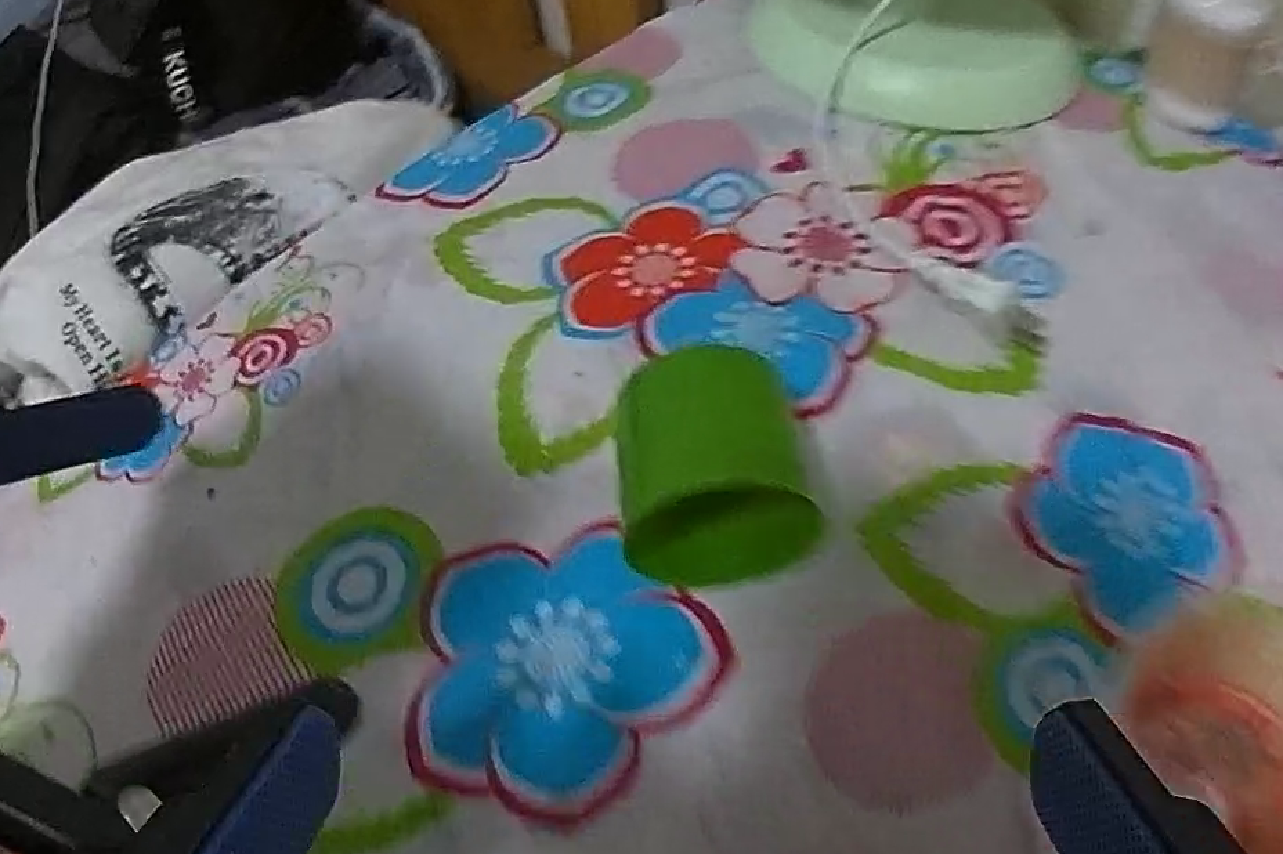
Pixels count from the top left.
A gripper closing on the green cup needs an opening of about 46 millimeters.
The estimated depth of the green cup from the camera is 212 millimeters.
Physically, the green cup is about 67 millimeters in length.
